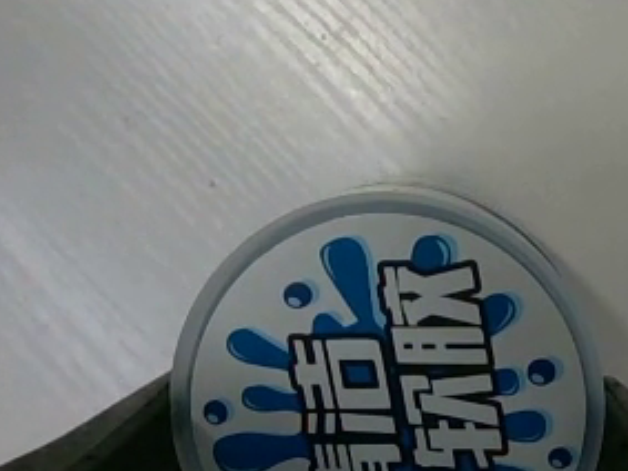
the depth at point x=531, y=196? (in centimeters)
20.0
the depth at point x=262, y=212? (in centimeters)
21.1
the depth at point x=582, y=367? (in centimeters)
11.7
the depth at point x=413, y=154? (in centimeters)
20.4
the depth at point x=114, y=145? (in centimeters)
21.6
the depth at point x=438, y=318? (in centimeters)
11.9
